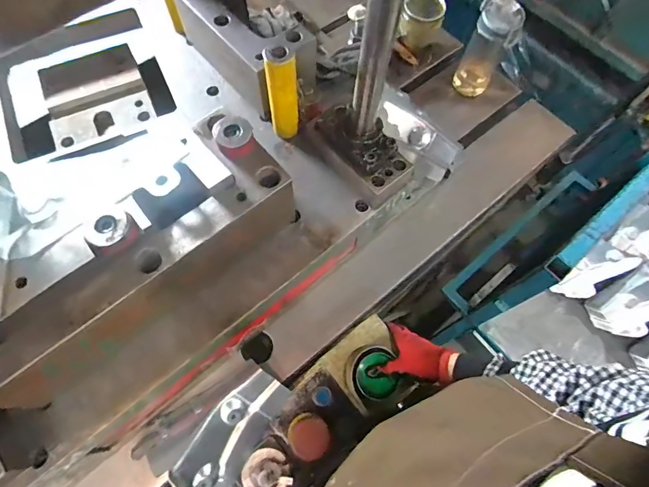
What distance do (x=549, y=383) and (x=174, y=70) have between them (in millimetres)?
698

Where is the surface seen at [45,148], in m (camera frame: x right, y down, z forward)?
(-0.486, -0.166, 0.679)

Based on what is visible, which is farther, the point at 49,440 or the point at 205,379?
the point at 205,379

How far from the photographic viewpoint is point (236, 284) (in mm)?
510

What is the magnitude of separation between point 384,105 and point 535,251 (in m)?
1.410

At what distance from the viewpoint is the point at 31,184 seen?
42.2 cm

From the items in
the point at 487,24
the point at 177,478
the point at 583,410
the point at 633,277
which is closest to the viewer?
the point at 583,410

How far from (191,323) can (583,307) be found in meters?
1.057

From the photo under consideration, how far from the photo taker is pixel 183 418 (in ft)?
1.784

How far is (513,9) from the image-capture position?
2.163ft

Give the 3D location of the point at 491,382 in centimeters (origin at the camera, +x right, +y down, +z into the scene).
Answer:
(14.6, 12.2, 34.4)

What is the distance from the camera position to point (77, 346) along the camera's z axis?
1.513 feet

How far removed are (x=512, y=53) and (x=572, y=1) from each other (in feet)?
0.945

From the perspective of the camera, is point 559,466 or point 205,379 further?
point 205,379

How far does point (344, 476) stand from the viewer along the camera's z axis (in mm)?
340

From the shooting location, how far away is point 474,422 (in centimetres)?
30.4

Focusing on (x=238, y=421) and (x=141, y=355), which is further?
(x=238, y=421)

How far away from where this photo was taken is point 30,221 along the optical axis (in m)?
0.392

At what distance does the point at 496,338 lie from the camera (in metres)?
1.055

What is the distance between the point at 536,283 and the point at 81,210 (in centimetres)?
84.8

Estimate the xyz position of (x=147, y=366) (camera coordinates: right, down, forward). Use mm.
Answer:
(-217, 151, 478)

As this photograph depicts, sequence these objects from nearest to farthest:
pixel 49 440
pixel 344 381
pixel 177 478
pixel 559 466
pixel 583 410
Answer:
pixel 559 466, pixel 583 410, pixel 49 440, pixel 177 478, pixel 344 381

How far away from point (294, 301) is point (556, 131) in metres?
0.632
